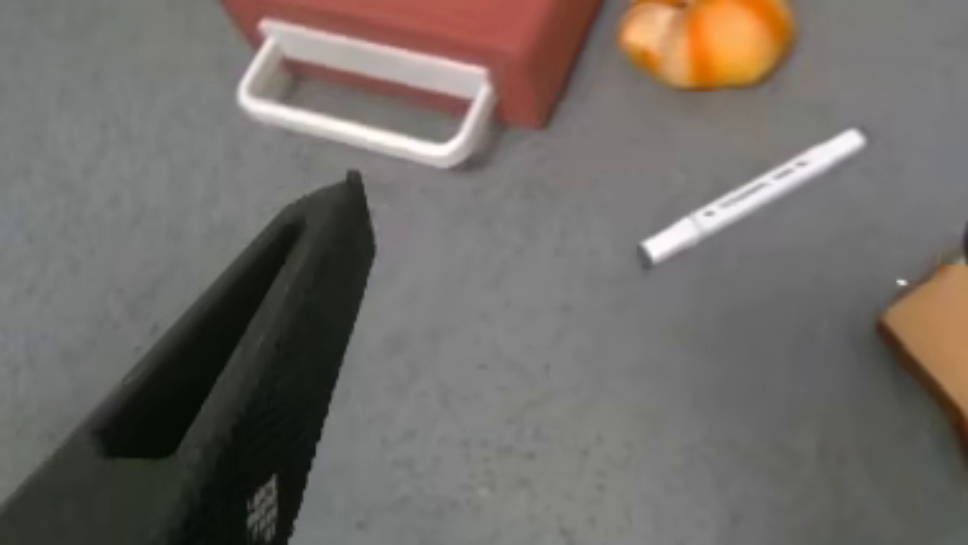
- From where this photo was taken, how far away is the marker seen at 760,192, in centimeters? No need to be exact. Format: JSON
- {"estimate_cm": 46}
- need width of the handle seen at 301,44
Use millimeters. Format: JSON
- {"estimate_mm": 61}
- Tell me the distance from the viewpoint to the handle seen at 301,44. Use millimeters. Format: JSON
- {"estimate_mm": 490}
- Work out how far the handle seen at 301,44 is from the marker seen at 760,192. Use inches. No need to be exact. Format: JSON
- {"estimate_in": 11}
